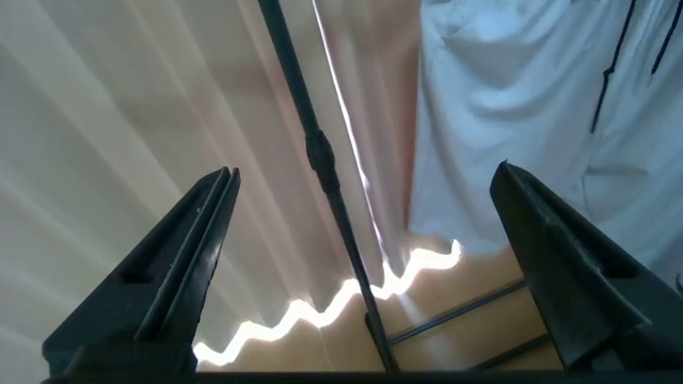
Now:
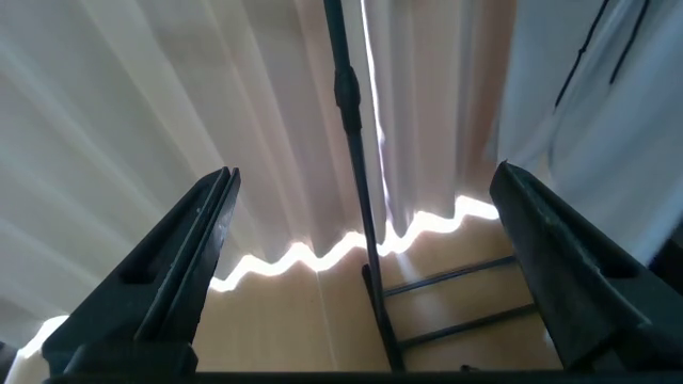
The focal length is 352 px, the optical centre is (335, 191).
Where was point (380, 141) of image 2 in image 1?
[365, 187]
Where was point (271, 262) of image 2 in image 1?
[271, 326]
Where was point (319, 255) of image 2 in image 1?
[320, 309]
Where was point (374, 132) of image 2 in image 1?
[358, 179]
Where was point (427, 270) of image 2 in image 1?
[432, 310]
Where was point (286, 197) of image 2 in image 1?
[278, 255]
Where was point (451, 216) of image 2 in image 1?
[449, 250]
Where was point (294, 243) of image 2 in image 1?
[292, 302]
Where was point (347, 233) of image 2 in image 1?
[344, 281]
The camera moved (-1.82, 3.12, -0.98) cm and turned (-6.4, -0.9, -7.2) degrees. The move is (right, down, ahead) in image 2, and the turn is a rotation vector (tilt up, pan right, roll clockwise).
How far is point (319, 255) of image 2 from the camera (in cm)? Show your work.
Same point in image 1: (320, 309)
Lens distortion: small
Corrected for the turn = (320, 309) rotated by (6.4, 0.9, 7.2) degrees = (314, 264)
Disparity in y = 264 - 255 = 9 px, too small to triangulate
Depth by eye ≈ 120.6 cm
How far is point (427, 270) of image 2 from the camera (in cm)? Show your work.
Same point in image 1: (432, 310)
Lens distortion: small
Corrected for the turn = (432, 310) rotated by (6.4, 0.9, 7.2) degrees = (422, 279)
Disparity in y = 279 - 270 = 9 px, too small to triangulate
Depth by eye ≈ 111.6 cm
